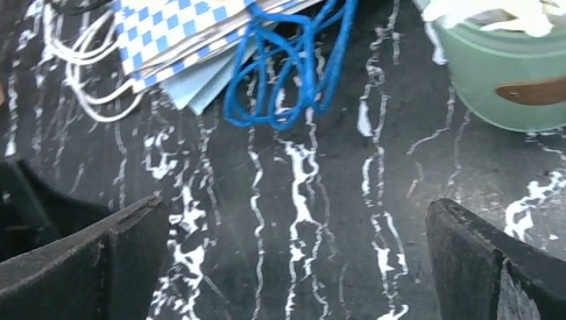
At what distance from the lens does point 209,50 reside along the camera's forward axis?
36.0 cm

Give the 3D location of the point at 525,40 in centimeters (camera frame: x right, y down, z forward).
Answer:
(9.3, -4.6, 18.5)

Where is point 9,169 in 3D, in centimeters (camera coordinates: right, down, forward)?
(-17.8, 0.6, 34.2)

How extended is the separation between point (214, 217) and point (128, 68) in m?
0.131

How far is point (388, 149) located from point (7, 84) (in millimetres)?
417

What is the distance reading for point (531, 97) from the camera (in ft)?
0.817

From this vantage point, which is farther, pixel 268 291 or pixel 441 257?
pixel 268 291

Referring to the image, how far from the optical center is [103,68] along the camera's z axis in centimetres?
49.2

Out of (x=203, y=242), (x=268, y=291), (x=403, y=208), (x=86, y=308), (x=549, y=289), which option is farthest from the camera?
(x=203, y=242)

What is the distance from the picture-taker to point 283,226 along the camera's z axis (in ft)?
1.253

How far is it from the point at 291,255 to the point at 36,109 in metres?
0.315

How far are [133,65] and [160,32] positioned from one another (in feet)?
0.101

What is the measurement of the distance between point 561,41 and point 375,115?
186mm

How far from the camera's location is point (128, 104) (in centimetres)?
46.9

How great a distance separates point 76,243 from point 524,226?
28.2cm

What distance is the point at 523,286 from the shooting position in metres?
0.080

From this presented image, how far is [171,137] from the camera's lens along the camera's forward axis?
0.442 meters

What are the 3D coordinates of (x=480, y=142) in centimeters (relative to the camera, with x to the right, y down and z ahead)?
(13.3, -1.2, 33.1)

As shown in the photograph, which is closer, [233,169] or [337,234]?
[337,234]

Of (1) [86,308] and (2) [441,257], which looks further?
(2) [441,257]

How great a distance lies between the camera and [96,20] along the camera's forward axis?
19.94 inches

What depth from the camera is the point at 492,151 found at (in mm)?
326

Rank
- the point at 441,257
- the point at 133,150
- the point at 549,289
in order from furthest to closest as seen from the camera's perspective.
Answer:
the point at 133,150 > the point at 441,257 > the point at 549,289
